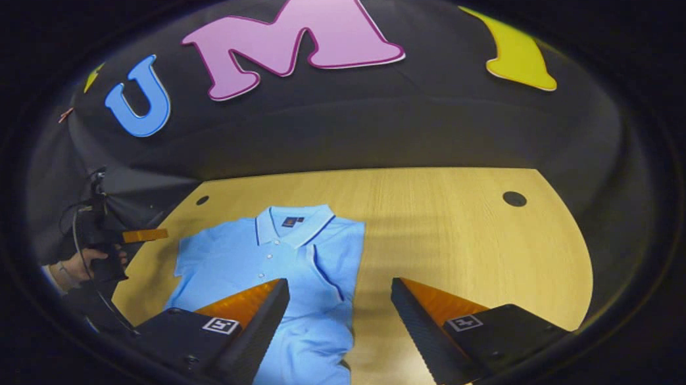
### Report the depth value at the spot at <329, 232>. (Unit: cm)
approx. 39.9 cm

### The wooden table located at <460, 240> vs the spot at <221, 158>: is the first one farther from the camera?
nope

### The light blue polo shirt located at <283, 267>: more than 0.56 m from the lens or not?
nope

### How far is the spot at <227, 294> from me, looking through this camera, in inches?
approx. 11.8 in

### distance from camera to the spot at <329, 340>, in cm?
approx. 21.6 cm

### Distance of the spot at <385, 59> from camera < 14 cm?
nope

